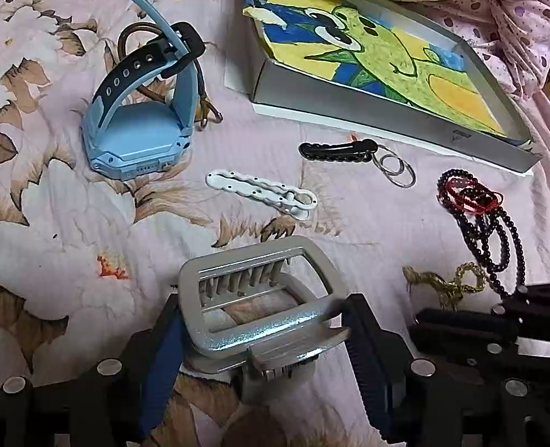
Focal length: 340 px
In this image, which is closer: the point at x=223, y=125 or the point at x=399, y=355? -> point at x=399, y=355
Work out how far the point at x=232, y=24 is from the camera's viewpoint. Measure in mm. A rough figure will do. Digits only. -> 266
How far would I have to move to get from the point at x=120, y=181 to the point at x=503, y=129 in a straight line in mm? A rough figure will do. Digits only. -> 444
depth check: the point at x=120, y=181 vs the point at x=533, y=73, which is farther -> point at x=533, y=73
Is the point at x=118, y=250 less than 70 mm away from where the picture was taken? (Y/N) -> N
